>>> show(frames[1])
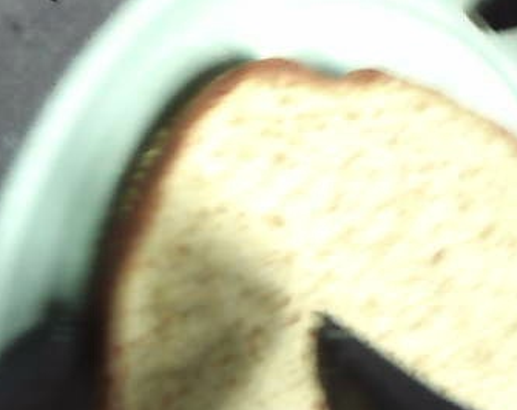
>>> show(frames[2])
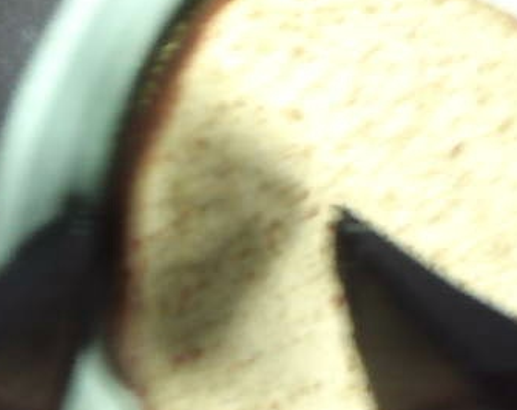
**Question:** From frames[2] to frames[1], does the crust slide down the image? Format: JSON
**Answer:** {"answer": "yes"}

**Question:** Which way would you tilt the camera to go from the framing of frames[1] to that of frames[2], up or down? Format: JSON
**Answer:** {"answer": "down"}

